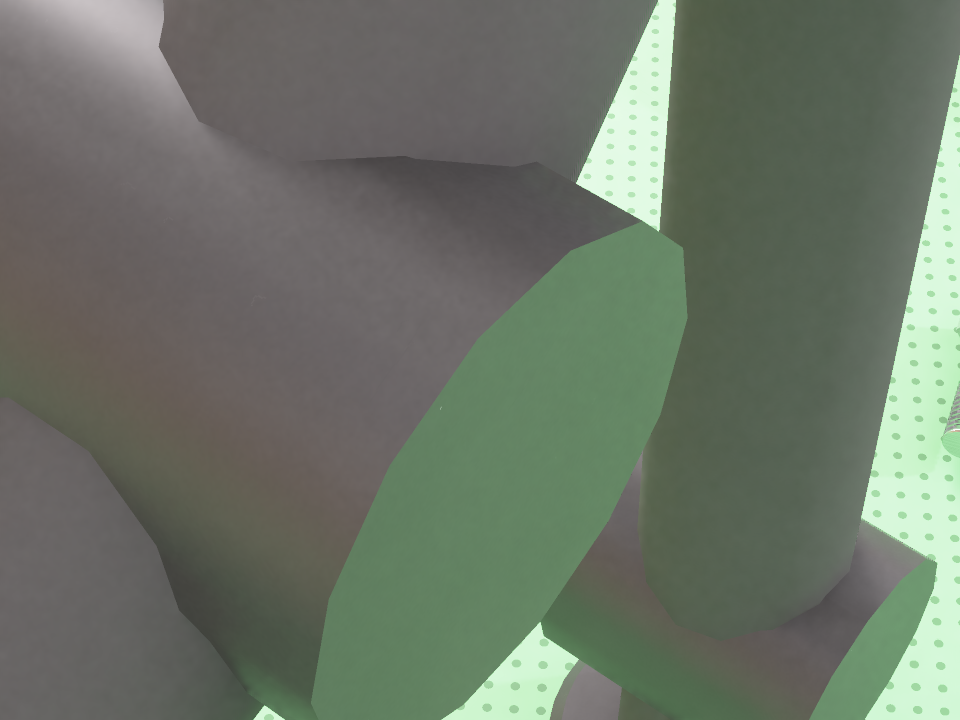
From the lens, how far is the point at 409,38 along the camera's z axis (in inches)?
10.65

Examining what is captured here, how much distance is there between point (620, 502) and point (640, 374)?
32.8cm

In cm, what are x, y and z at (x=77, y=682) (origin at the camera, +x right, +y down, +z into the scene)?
(-4.8, 3.8, 27.1)

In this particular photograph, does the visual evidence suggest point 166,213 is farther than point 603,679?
No

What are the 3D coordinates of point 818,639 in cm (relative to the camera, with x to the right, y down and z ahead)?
(9.0, 7.4, 60.3)

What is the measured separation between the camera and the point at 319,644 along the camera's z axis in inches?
10.26

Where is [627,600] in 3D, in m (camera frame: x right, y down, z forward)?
(0.041, 0.066, 0.625)

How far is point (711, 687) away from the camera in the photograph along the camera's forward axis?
2.026 ft

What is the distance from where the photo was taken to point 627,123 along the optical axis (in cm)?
93.8

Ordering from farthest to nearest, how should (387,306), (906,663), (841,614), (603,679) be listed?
1. (906,663)
2. (603,679)
3. (841,614)
4. (387,306)

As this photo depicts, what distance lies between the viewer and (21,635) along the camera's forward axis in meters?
0.270

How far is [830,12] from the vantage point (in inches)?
16.92

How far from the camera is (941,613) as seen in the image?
78.4cm

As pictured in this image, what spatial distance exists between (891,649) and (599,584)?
0.089 m

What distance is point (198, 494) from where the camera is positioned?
26.3 centimetres

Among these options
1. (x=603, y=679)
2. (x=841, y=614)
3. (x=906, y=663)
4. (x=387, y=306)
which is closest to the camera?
(x=387, y=306)

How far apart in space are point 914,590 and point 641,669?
79 mm

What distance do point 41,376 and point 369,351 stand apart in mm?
44

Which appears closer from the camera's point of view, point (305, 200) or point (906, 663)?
point (305, 200)

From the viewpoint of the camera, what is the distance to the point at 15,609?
0.270 meters

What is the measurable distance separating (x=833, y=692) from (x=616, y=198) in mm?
338

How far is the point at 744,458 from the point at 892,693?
0.246 metres
